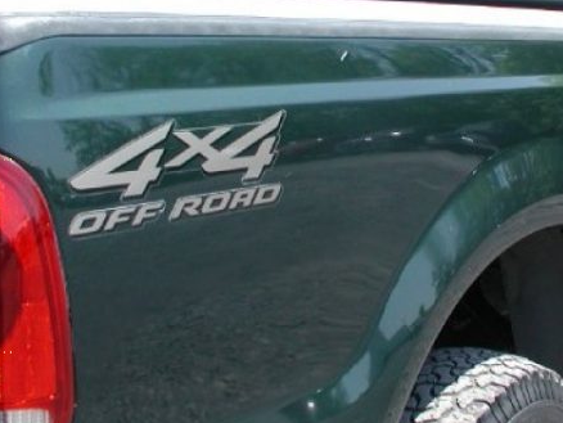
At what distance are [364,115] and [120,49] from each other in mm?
489

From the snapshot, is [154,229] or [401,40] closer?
[154,229]

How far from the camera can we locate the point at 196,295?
159 cm

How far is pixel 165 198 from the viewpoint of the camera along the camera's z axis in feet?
5.00

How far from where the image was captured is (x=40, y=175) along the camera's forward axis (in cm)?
141

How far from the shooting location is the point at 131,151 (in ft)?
4.85

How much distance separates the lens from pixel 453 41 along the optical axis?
204 cm

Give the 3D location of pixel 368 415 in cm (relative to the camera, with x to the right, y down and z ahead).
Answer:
(16, 36, 189)

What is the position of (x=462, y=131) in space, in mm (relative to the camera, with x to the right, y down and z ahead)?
(351, -155, 2030)

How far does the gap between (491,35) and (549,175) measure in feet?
1.12

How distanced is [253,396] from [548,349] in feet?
4.23

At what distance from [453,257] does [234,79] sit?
0.63 meters

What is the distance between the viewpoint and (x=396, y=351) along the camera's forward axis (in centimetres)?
192

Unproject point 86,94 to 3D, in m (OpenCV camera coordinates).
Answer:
(-0.26, -0.16, 1.45)

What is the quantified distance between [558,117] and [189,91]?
3.45 feet

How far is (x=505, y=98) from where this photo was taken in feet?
7.05

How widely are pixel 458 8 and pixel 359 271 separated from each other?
4.11 feet

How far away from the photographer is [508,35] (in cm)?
218

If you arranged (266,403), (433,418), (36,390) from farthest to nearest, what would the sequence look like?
(433,418)
(266,403)
(36,390)

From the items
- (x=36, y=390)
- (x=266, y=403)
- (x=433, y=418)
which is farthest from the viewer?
(x=433, y=418)

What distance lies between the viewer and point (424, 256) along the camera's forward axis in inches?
76.9

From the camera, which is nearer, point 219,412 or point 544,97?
point 219,412
